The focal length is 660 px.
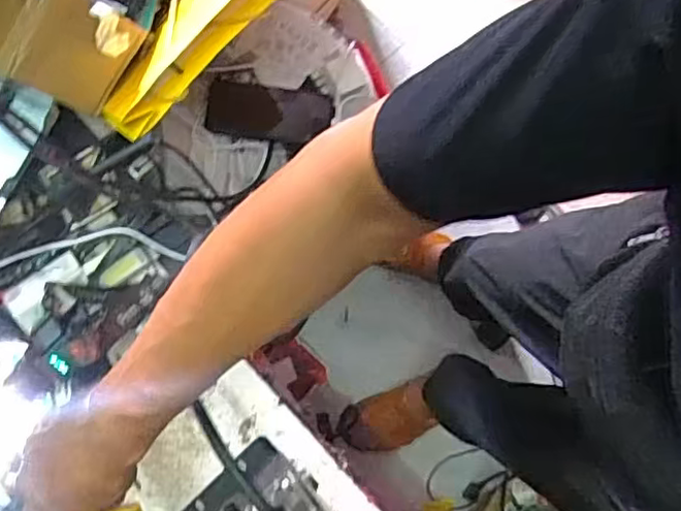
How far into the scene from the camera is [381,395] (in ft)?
4.311

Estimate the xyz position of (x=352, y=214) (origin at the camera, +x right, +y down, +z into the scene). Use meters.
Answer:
(0.004, -0.024, 0.375)

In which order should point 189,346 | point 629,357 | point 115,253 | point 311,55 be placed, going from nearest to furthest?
point 189,346, point 629,357, point 115,253, point 311,55

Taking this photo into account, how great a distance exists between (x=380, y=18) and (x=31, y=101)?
1.016 metres

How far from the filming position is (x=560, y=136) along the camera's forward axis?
295mm

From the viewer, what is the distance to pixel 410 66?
1.502 metres

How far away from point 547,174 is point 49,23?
17.82 inches

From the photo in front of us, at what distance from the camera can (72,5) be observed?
55.7cm

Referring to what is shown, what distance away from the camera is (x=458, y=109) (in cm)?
31.3

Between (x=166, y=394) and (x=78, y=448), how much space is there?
0.089 m

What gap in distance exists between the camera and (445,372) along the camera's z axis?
122.2 centimetres

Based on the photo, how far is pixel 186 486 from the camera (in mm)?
667

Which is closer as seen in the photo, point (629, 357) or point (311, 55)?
point (629, 357)

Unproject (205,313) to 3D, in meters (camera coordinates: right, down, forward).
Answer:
(-0.085, 0.035, 0.407)

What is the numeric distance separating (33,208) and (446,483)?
1036mm

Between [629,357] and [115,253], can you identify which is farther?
[115,253]

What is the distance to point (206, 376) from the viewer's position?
43.4cm

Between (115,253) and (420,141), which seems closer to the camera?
(420,141)

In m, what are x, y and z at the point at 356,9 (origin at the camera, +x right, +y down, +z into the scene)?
(0.029, -0.533, 1.429)

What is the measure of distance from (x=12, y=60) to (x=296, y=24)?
1.486ft

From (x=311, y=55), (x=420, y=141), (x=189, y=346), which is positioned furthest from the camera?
(x=311, y=55)

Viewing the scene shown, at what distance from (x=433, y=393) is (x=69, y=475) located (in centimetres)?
81.8

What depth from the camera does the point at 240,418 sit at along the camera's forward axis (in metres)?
0.684
